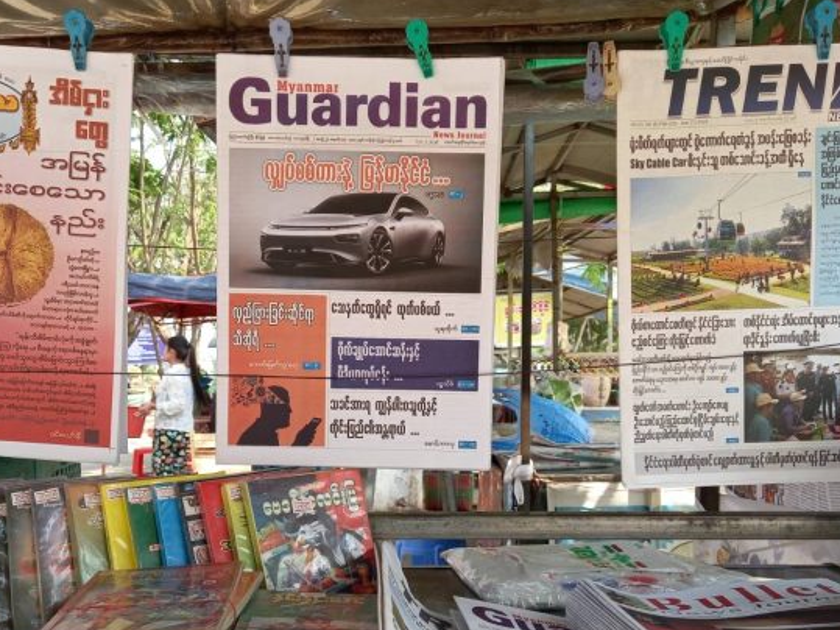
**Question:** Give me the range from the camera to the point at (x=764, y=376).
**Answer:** About 106.7 centimetres.

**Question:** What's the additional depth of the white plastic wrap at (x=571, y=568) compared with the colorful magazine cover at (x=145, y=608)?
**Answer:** About 25.6 centimetres.

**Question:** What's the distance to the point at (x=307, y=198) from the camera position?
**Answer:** About 107.8 centimetres.

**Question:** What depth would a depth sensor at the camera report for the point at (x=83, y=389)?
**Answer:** About 107.7 centimetres.

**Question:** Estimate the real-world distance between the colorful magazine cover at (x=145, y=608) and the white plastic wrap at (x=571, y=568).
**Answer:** About 51.4 centimetres.

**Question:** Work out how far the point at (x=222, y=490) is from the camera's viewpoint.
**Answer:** About 107.2 centimetres.

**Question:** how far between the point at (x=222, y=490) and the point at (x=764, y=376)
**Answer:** About 61.2 centimetres.

